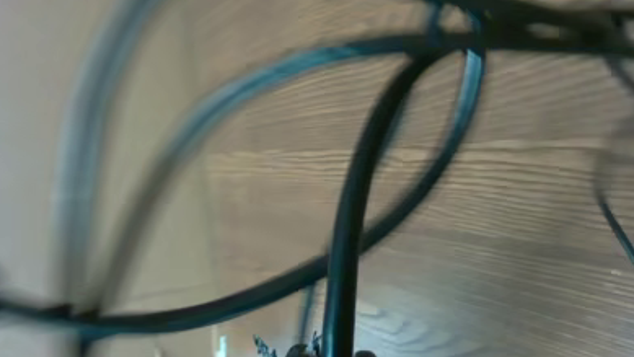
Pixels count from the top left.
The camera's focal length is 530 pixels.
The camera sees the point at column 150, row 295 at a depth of 0.894 meters.
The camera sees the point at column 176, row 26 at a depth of 0.898 meters.
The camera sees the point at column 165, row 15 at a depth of 0.888 meters.
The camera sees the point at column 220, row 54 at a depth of 0.811 meters.
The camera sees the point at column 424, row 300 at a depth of 0.478 meters.
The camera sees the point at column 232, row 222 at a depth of 0.838 meters.
